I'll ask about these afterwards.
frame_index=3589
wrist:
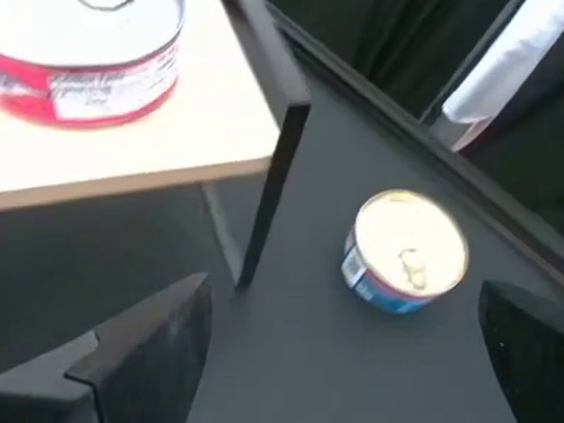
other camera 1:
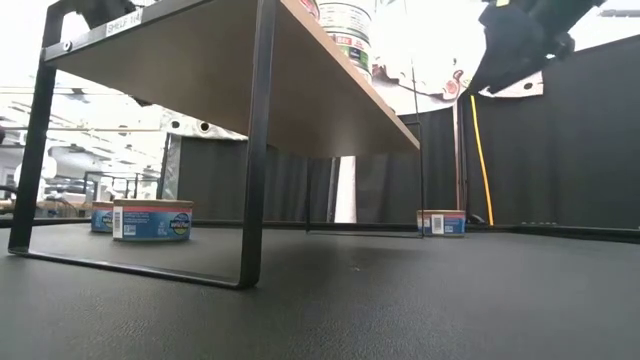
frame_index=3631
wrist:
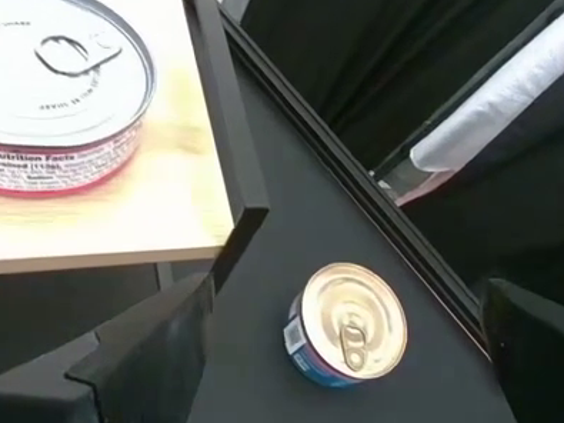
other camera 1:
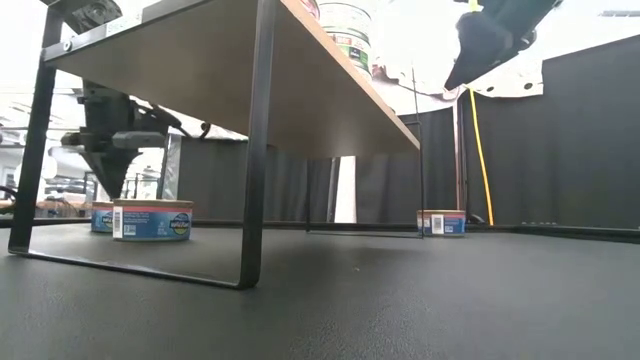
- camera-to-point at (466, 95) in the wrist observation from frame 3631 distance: 47 inches
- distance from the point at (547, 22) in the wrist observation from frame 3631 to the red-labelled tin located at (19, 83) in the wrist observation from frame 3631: 45 inches
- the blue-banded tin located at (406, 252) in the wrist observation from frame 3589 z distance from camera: 13 inches
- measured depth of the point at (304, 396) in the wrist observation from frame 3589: 12 inches
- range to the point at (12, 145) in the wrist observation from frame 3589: 7 inches
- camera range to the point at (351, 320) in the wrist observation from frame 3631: 13 inches
